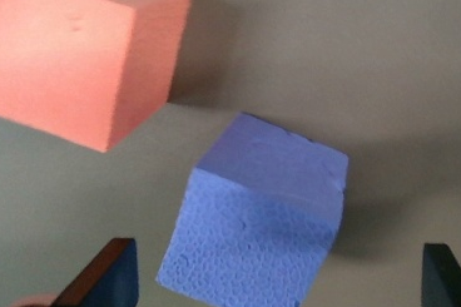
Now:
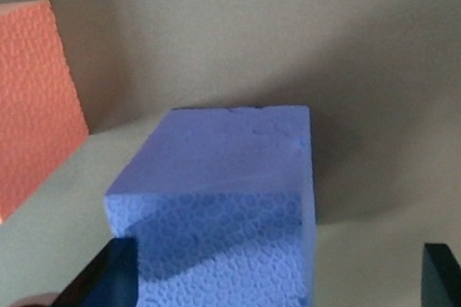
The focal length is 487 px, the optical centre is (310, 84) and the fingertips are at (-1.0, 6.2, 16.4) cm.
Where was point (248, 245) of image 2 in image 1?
[280, 246]
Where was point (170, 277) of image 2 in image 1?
[209, 246]
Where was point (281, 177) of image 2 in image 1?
[325, 208]
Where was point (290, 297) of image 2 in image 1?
[289, 298]
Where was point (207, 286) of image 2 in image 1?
[232, 264]
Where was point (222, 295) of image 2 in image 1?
[240, 275]
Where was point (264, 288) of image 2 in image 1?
[274, 283]
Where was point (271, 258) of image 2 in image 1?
[292, 264]
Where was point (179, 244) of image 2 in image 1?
[229, 225]
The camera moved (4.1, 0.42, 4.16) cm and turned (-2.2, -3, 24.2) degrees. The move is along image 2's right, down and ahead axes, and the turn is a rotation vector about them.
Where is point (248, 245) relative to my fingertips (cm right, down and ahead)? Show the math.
Same point in image 1: (280, 246)
Lens distortion: small
Without the rotation = (280, 246) rotated by (2.2, 3, -24.2) degrees = (369, 219)
Shift in x = 369 − 248 = 121 px
Pixels from centre = 369 − 310 = 59 px
Depth = (focal length × move right − pixels from centre × move ahead) ÷ shift = (487 × 4.1 − 59 × 4.16) ÷ 121 = (1996.7 − 245.44) ÷ 121 = 1751.26 ÷ 121 = 14.5 cm
Right of the camera = (x − centre x) × depth ÷ focal length = (248 − 310) × 14.5 ÷ 487 = -1.8 cm
Down from the camera = (y − centre y) × depth ÷ focal length = (245 − 84) × 14.5 ÷ 487 = 4.8 cm
Offset = (right, down, depth) − fingertips = (-1.8, 4.8, 14.5) − (-1.0, 6.2, 16.4) = (-0.8, -1.4, -1.9) cm
If I closed now, would that point be between the fingertips? maybe
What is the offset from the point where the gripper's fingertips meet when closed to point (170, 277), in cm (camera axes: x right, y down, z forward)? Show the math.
Same point in image 1: (209, 246)
Lens distortion: small
Without the rotation = (209, 246) rotated by (2.2, 3, -24.2) degrees = (305, 246)
Shift in x = 305 − 170 = 135 px
Pixels from centre = 305 − 310 = -5 px
Depth = (focal length × move right − pixels from centre × move ahead) ÷ shift = (487 × 4.1 − (-5) × 4.16) ÷ 135 = (1996.7 − (-20.8)) ÷ 135 = 2017.5 ÷ 135 = 14.9 cm
Right of the camera = (x − centre x) × depth ÷ focal length = (170 − 310) × 14.9 ÷ 487 = -4.3 cm
Down from the camera = (y − centre y) × depth ÷ focal length = (277 − 84) × 14.9 ÷ 487 = 5.9 cm
Offset = (right, down, depth) − fingertips = (-4.3, 5.9, 14.9) − (-1.0, 6.2, 16.4) = (-3.3, -0.3, -1.5) cm
If I closed now, would that point be between the fingertips? maybe
